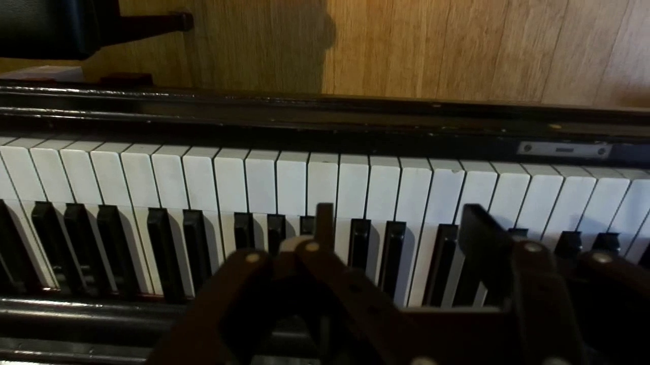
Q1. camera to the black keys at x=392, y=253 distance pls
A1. 302 mm

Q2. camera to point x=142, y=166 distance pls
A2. 284 mm

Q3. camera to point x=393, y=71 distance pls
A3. 962 mm

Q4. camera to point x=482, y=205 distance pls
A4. 284 mm

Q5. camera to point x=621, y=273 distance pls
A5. 108 mm

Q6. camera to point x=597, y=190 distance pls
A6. 272 mm

